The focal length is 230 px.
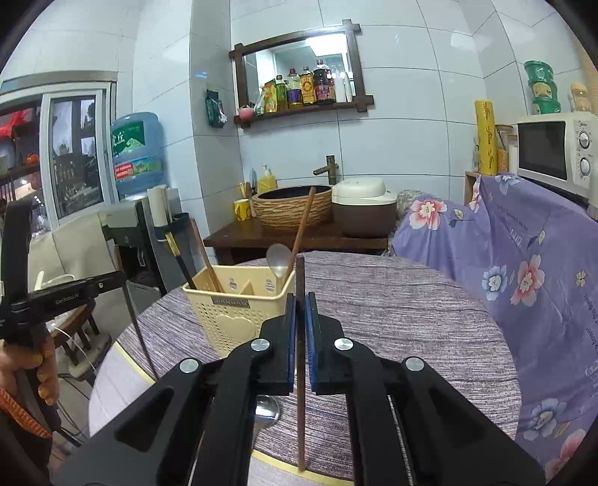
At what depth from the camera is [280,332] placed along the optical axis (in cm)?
8.6

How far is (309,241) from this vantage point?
2.739 feet

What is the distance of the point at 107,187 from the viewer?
2.911 ft

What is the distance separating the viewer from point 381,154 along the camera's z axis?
1.072 m

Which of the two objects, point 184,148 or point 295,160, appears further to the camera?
point 295,160

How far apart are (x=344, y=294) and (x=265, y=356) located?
0.429 m

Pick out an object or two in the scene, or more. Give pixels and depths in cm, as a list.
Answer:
- upright chopstick (300, 299): 12.6 cm

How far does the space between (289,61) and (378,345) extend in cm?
136.3

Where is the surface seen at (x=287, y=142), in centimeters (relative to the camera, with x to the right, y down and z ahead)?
(-6.9, -54.1, 118.0)

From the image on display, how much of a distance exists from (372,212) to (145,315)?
72.4cm

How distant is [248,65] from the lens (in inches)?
41.58

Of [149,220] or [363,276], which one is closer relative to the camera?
[363,276]

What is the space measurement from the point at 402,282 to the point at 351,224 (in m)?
0.328

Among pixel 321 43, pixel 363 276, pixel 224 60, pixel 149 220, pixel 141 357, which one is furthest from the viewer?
pixel 224 60

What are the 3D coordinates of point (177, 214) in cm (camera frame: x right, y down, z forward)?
(-59.4, -13.1, 100.1)

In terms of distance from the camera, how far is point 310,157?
1180 millimetres

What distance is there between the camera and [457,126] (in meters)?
0.884

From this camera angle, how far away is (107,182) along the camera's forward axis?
0.880 meters
